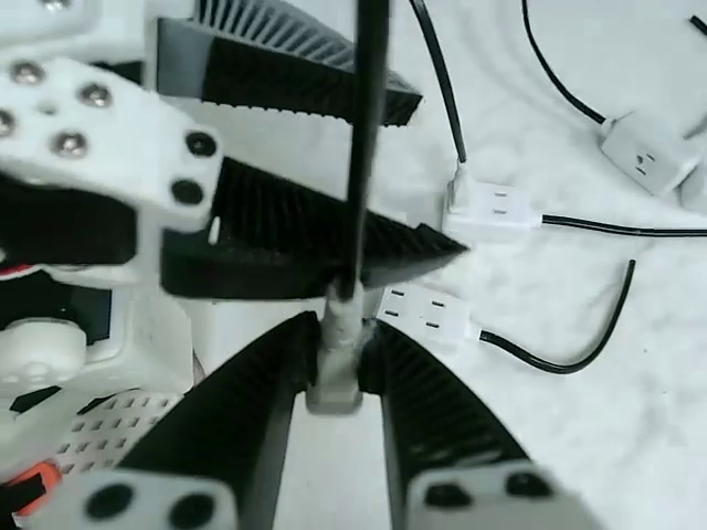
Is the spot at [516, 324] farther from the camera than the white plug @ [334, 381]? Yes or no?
yes
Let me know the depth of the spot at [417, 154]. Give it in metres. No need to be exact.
around 0.32 m
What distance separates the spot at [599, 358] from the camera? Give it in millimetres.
around 264 mm
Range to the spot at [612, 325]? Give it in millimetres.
around 270 mm
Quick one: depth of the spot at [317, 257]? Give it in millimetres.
around 105 mm
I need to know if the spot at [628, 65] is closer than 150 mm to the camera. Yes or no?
no
